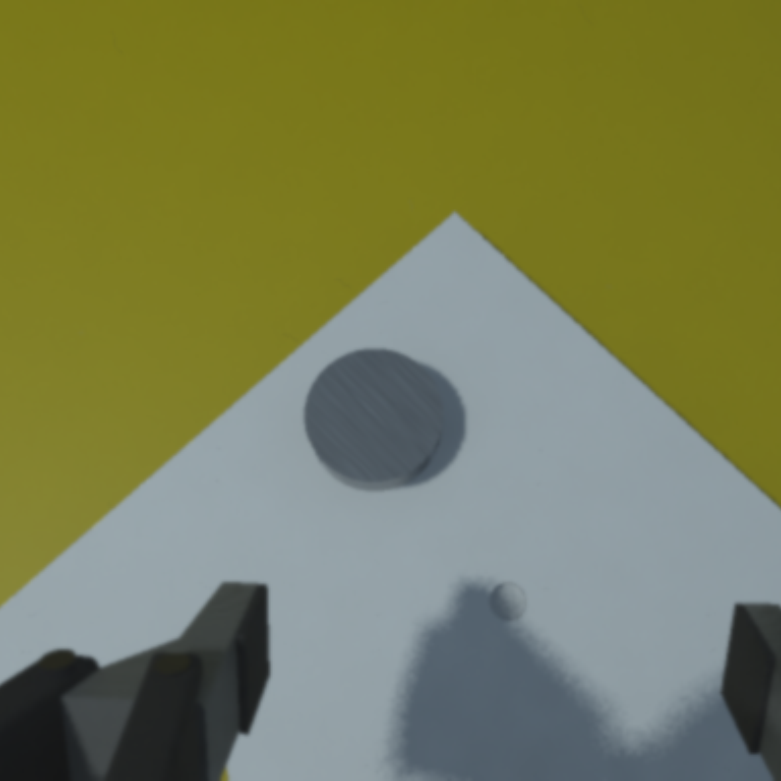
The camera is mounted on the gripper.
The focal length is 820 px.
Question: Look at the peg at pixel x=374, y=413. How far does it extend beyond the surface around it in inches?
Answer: Roughly 0.5 inches

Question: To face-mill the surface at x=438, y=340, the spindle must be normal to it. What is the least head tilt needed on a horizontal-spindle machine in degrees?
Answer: Roughly 90 degrees

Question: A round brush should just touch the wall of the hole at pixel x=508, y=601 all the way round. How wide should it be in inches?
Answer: Roughly 0.4 inches

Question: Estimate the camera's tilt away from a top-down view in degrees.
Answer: Roughly 17 degrees

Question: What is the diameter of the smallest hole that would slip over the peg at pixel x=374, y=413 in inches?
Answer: Roughly 1.5 inches

